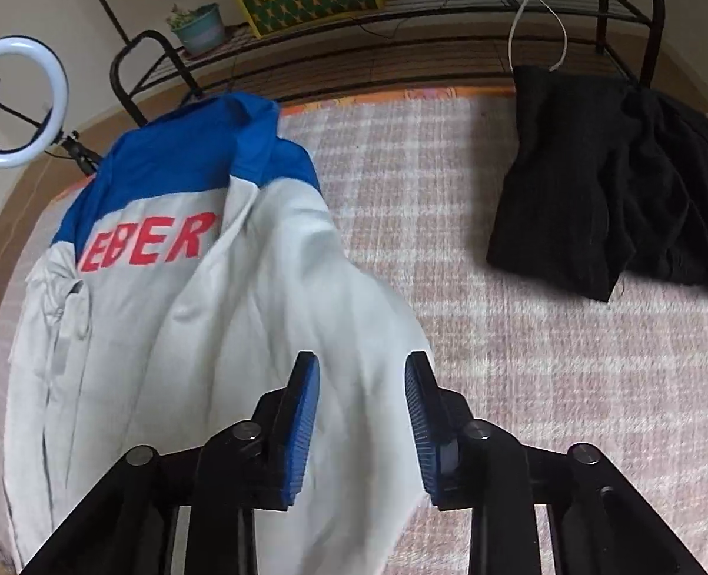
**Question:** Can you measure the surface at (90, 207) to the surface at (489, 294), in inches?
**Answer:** 18.5 in

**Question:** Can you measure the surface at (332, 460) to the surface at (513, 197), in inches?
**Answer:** 7.3 in

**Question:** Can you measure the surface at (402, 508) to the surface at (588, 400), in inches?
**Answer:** 4.6 in

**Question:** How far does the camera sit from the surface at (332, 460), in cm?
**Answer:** 15.8 cm

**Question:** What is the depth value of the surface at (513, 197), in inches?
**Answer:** 8.2 in

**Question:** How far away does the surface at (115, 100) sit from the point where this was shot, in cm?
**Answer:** 136.0 cm

